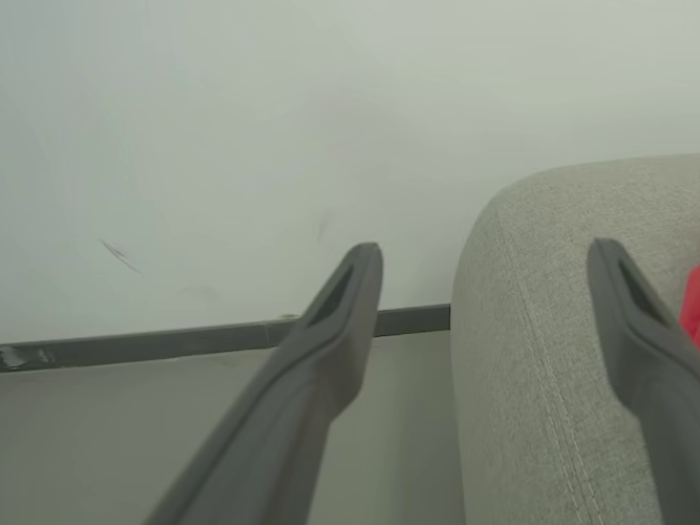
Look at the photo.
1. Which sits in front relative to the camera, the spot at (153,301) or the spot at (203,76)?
the spot at (203,76)
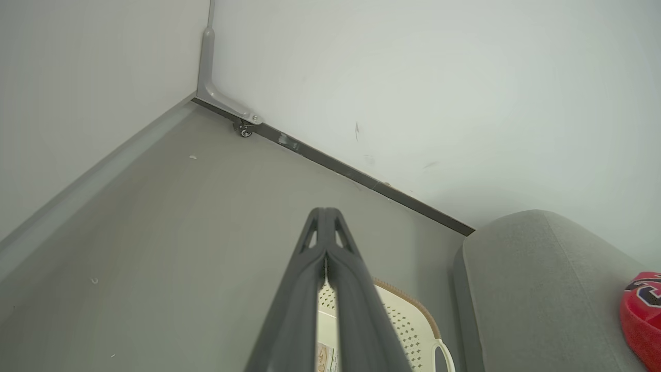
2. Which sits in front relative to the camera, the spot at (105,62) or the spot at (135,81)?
the spot at (105,62)
